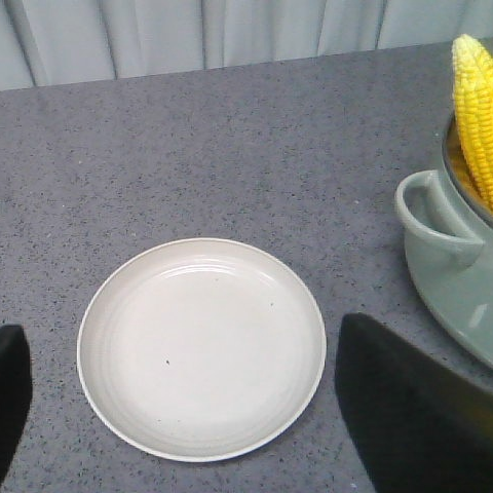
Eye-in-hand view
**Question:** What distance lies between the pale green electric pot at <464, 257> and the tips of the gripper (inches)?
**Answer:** The straight-line distance between the gripper tips and the pale green electric pot at <464, 257> is 11 in.

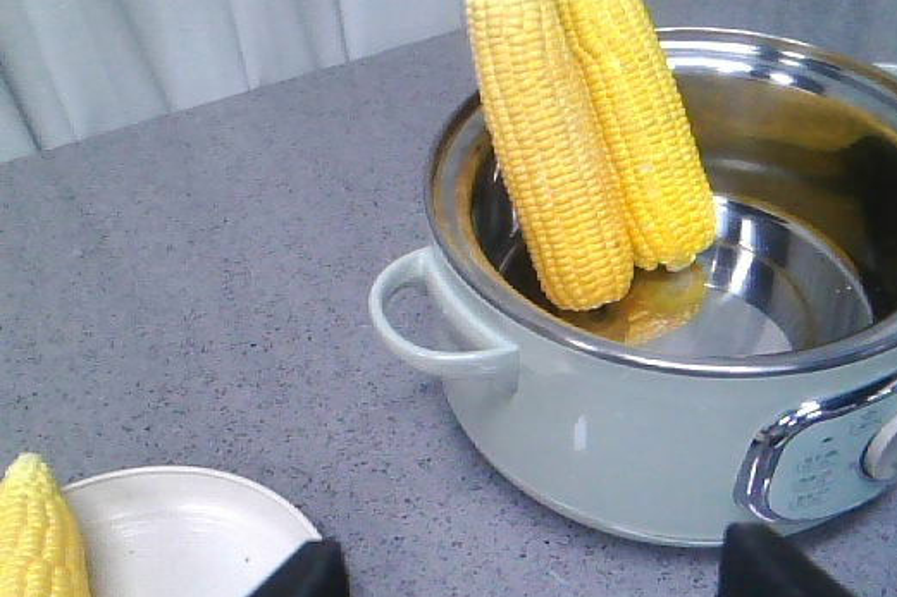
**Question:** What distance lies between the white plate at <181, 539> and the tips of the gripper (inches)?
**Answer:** The straight-line distance between the gripper tips and the white plate at <181, 539> is 12 in.

